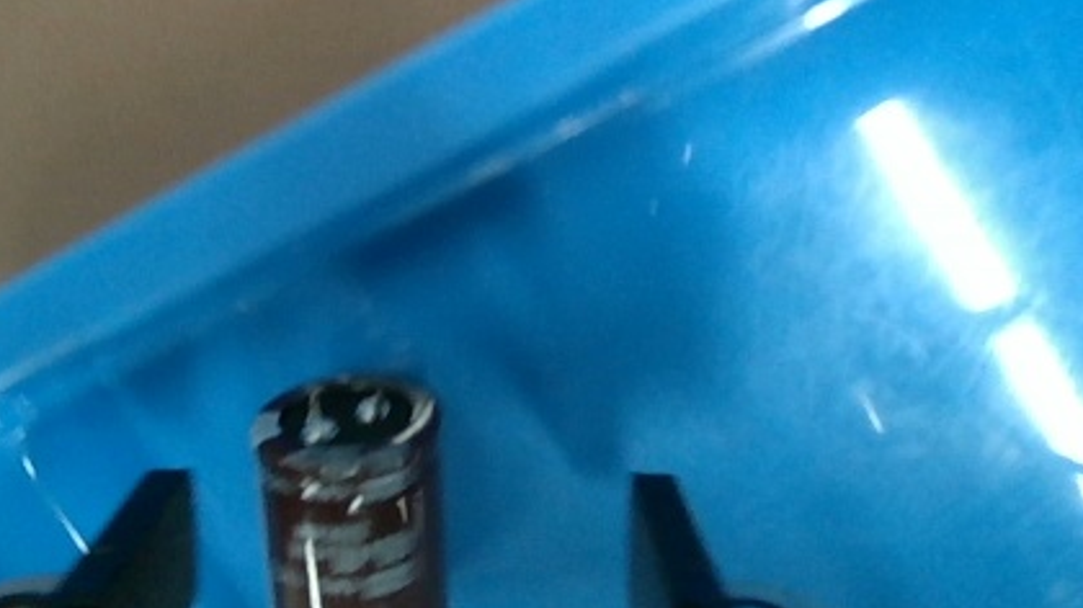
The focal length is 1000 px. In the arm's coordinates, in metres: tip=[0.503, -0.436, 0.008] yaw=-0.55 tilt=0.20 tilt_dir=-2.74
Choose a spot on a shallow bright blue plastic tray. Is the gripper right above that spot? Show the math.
Shallow bright blue plastic tray: pixel (723, 57)
Going straight down, the gripper lands at: (409, 548)
Gap right in the picture ≈ 0.049 m
Gap up in the picture ≈ 0.079 m
Picture right, in the arm's axes = (cos(yaw), sin(yaw)) = (cos(-0.55), sin(-0.55)) = (0.853, -0.523)
Picture up, in the arm's axes = (-sin(yaw), cos(yaw)) = (0.523, 0.853)
Move = gap right * picture right + gap up * picture up = 0.049 * (0.853, -0.523) + 0.079 * (0.523, 0.853) = (0.083, 0.042) m
New position = tip + move = (0.503, -0.436) + (0.083, 0.042) = (0.586, -0.394) m
Distance to move = sqrt(0.083^2 + 0.042^2) = 0.093 m
Lined up (within 0.02 m)? 0.093 >= 0.02, so no
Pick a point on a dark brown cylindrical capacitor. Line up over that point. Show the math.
Dark brown cylindrical capacitor: pixel (354, 550)
Going straight down, the gripper lands at: (409, 548)
Gap right in the picture ≈ -0.002 m
Gap up in the picture ≈ 0.017 m
Picture right, in the arm's axes = (cos(yaw), sin(yaw)) = (cos(-0.55), sin(-0.55)) = (0.853, -0.523)
Picture up, in the arm's axes = (-sin(yaw), cos(yaw)) = (0.523, 0.853)
Move = gap right * picture right + gap up * picture up = -0.002 * (0.853, -0.523) + 0.017 * (0.523, 0.853) = (0.007, 0.016) m
New position = tip + move = (0.503, -0.436) + (0.007, 0.016) = (0.510, -0.420) m
Distance to move = sqrt(0.007^2 + 0.016^2) = 0.017 m
Lined up before moving (within 0.02 m)? 0.017 < 0.02, so yes
